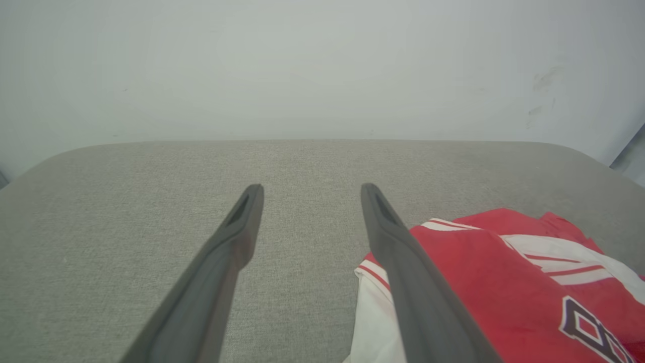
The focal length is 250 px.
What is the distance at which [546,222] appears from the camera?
28.7cm

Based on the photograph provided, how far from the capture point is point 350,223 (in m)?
0.282

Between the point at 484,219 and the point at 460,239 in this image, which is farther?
the point at 484,219

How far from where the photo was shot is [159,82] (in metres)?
0.529

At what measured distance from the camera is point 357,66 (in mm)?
564

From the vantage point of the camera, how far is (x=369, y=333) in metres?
0.186

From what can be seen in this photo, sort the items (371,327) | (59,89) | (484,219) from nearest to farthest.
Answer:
1. (371,327)
2. (484,219)
3. (59,89)

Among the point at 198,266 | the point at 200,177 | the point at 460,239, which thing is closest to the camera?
the point at 198,266

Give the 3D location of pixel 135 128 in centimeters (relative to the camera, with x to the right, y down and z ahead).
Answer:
(-44.1, -10.8, 57.7)

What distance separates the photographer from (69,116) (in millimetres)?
541

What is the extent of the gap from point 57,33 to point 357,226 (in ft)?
2.212

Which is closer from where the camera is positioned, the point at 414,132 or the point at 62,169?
the point at 62,169

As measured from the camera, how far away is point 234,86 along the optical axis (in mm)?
552

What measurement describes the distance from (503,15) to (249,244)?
740mm

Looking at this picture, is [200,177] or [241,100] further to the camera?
[241,100]

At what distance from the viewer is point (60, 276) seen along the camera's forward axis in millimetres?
211

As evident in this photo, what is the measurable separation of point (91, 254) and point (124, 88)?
44.5 cm

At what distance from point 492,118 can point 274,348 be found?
77.9 centimetres

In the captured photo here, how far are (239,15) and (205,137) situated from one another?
286 mm

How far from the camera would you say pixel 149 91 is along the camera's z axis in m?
0.535

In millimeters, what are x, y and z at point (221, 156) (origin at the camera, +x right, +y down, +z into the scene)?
(-161, -28, 401)

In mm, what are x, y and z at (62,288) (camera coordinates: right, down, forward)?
(-225, 101, 202)

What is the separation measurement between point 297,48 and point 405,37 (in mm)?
241
